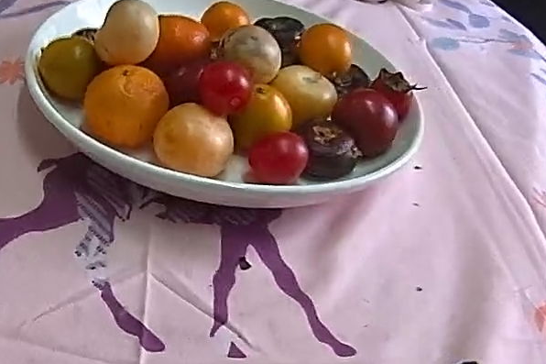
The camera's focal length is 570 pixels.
Q1. If the robot picked up the pale round fruit at <127, 31>, which horizontal direction would it need to carry it to reach the red tomato at <277, 157>?
A1. right

Q2. Locate the red tomato at <277, 157> first; is the orange at <125, 93> on its left or right side in the image?
A2. left

Q3. If the dark brown fruit at <330, 148> were picked up and set down at the pale round fruit at <127, 31>, which way would it have moved across the image: left or right?
A3. left

